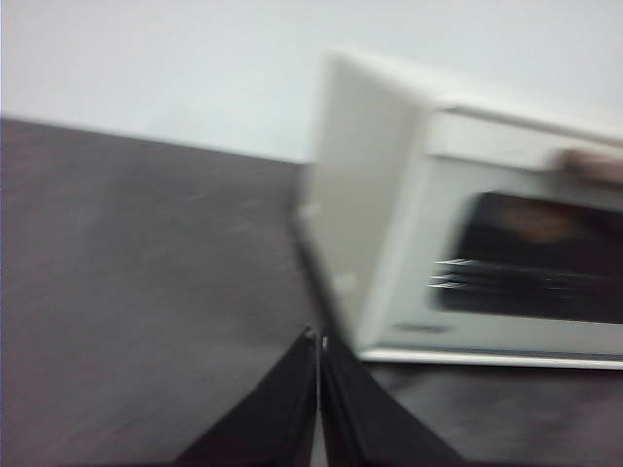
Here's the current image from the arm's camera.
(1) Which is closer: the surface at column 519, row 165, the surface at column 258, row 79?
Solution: the surface at column 519, row 165
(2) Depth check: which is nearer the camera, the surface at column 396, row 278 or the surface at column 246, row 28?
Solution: the surface at column 396, row 278
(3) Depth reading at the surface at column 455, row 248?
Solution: around 270 millimeters
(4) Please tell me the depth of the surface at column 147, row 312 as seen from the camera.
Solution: around 325 millimeters
